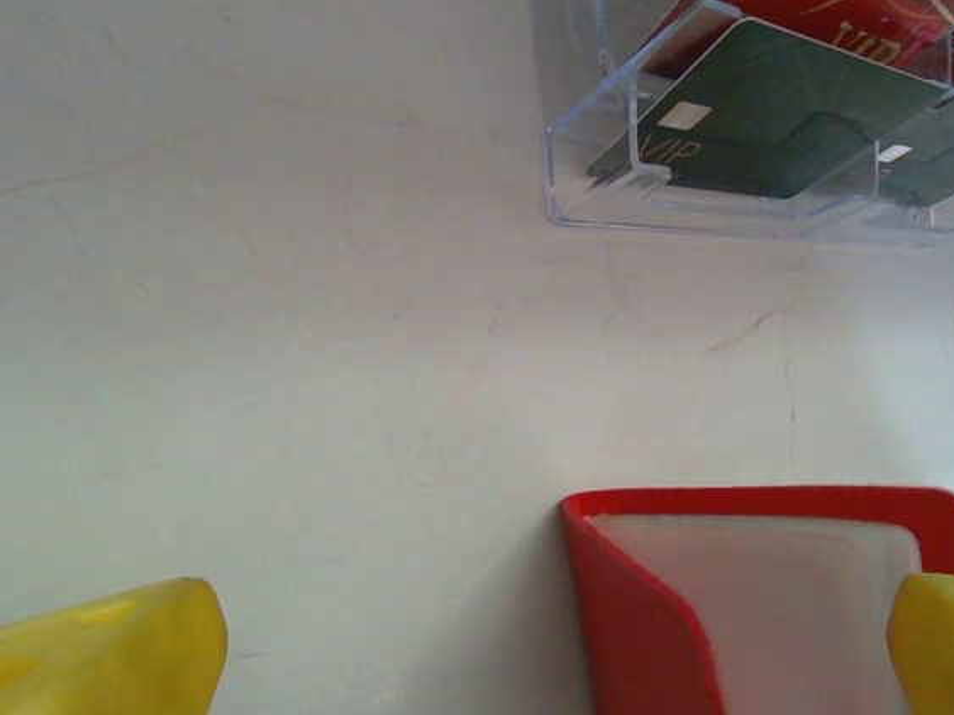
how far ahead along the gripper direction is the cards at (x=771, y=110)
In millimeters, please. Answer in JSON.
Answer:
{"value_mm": 103}
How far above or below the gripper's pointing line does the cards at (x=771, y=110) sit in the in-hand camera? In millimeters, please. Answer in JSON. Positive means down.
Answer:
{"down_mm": -57}
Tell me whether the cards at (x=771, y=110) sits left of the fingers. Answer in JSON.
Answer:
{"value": false}
